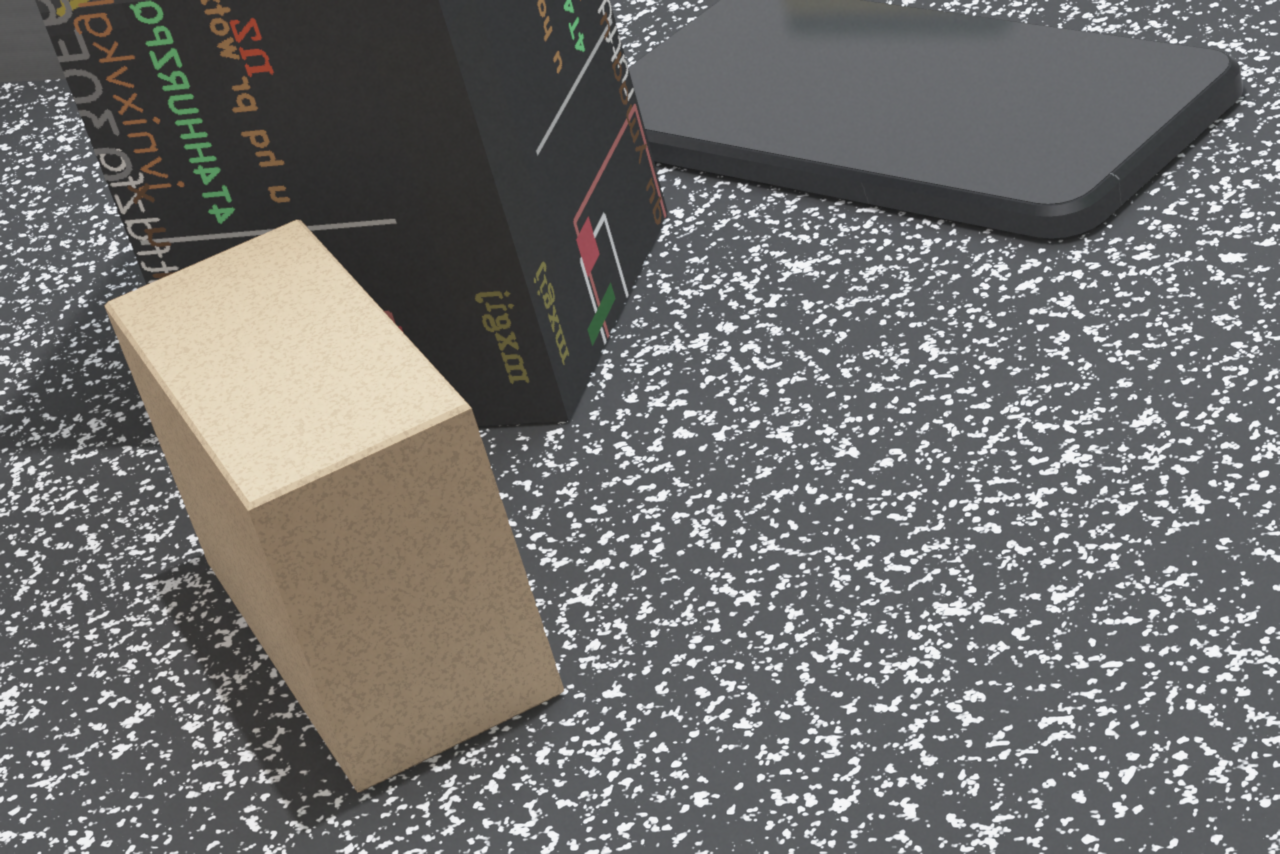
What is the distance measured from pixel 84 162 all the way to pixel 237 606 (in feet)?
0.72

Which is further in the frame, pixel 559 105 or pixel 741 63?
pixel 741 63

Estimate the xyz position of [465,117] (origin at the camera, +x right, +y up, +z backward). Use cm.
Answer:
(-3.2, 5.6, -52.1)

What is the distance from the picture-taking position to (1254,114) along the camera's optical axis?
0.59 metres

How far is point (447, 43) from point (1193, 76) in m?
0.17

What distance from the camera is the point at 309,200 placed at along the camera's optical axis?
54.1 cm

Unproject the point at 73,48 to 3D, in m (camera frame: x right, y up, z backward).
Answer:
(-0.105, 0.070, -0.535)

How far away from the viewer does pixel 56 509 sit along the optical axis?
1.892ft

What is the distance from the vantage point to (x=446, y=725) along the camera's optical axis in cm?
47.7

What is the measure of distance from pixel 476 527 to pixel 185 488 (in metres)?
0.08

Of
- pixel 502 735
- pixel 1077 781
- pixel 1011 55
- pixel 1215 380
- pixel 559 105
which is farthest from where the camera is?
pixel 1011 55

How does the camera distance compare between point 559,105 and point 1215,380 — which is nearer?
point 1215,380

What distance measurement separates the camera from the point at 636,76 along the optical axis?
65.8cm

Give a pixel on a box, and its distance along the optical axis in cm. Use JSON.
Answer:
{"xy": [339, 500], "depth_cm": 45.1}

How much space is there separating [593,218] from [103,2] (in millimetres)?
107

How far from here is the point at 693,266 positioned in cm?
59.6

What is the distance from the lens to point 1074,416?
51.6 cm

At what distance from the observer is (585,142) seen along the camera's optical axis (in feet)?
1.88
